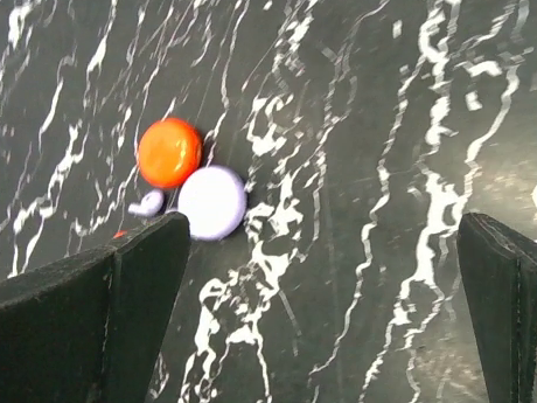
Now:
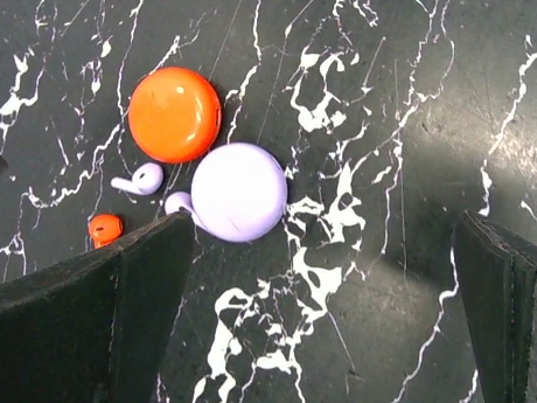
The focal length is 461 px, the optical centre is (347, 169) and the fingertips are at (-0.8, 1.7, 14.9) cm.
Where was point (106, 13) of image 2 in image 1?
[128, 90]
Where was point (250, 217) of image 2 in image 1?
[216, 218]
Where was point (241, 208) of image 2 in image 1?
[210, 212]
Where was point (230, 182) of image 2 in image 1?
[203, 194]
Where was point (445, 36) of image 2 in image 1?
[347, 75]
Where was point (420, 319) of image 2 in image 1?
[345, 289]
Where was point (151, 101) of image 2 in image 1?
[152, 143]
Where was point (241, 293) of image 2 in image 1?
[217, 283]
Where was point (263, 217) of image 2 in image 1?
[228, 219]
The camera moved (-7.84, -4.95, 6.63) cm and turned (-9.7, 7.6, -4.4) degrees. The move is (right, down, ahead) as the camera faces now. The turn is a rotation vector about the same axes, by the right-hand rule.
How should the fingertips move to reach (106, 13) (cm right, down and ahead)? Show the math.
Match in image 1: (128, 90)
Lens distortion: small
With the camera's turn undone = (128, 90) rotated by (9.7, -7.6, 4.4) degrees = (45, -25)
Disparity in x = 45 - 106 = -61 px
Pixels from centre = 45 - 347 = -302 px
Depth = (focal length * move right - pixels from centre * move ahead) / disparity = (461 * (-7.84) - (-302) * 6.63) / (-61) = (-3614.24 - (-2002.26)) / (-61) = -1611.98 / (-61) = 26.4 cm
Right of the camera: about -14.0 cm
Down from the camera: about -9.0 cm
From the fingertips = (right, down, depth) - fingertips = (-14.0, -9.0, 26.4) - (-0.8, 1.7, 14.9) = (-13.2, -10.7, 11.5) cm
Between the fingers? no
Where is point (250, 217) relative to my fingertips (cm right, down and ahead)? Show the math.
Match in image 1: (216, 218)
Lens distortion: small
With the camera's turn undone = (216, 218) rotated by (9.7, -7.6, 4.4) degrees = (147, 127)
Disparity in x = 147 - 250 = -103 px
Pixels from centre = 147 - 347 = -200 px
Depth = (focal length * move right - pixels from centre * move ahead) / disparity = (461 * (-7.84) - (-200) * 6.63) / (-103) = (-3614.24 - (-1326)) / (-103) = -2288.24 / (-103) = 22.2 cm
Right of the camera = (x - centre x) * depth / focal length = (250 - 347) * 22.2 / 461 = -4.7 cm
Down from the camera = (y - centre y) * depth / focal length = (217 - 169) * 22.2 / 461 = 2.3 cm
From the fingertips = (right, down, depth) - fingertips = (-4.7, 2.3, 22.2) - (-0.8, 1.7, 14.9) = (-3.9, 0.6, 7.3) cm
Between the fingers? no
